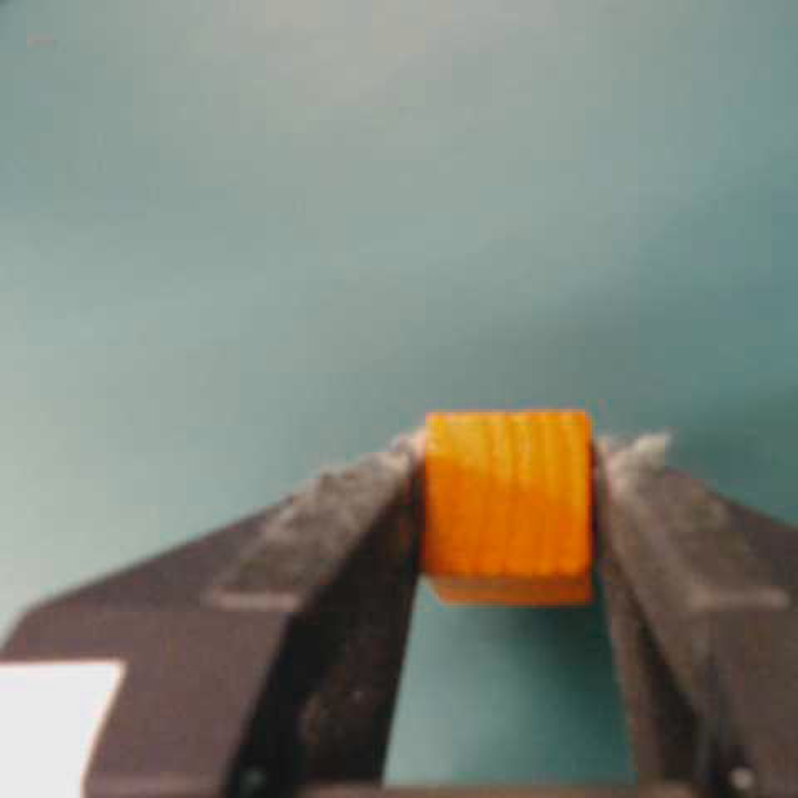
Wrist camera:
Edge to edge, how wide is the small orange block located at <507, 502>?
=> Around 2.1 cm across.
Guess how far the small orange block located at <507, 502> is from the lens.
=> The depth is 13.8 cm.
